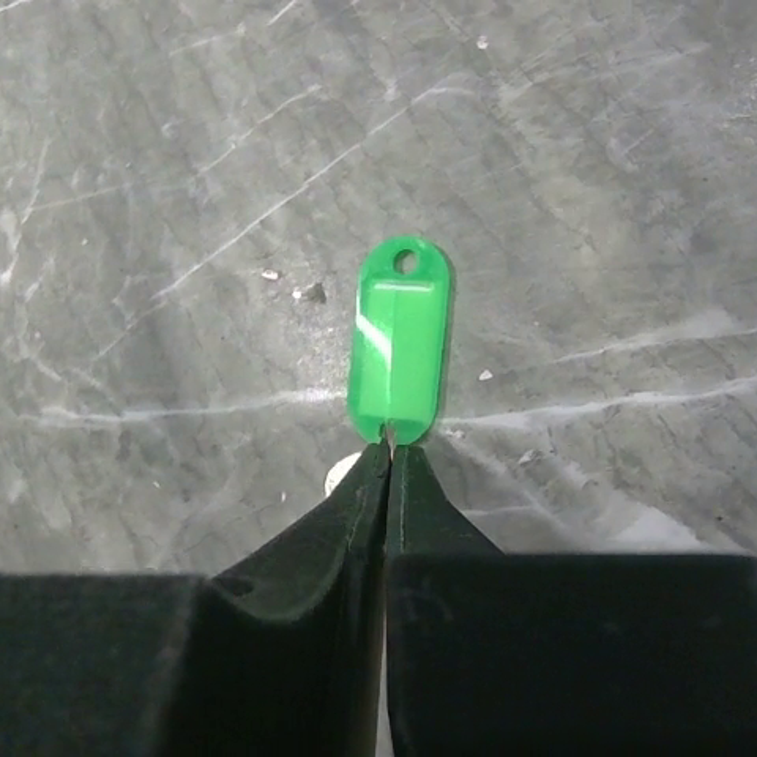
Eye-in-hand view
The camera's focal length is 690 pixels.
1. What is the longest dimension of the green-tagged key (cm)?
4.6 cm
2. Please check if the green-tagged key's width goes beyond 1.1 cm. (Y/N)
Y
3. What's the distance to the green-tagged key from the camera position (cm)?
15.7 cm
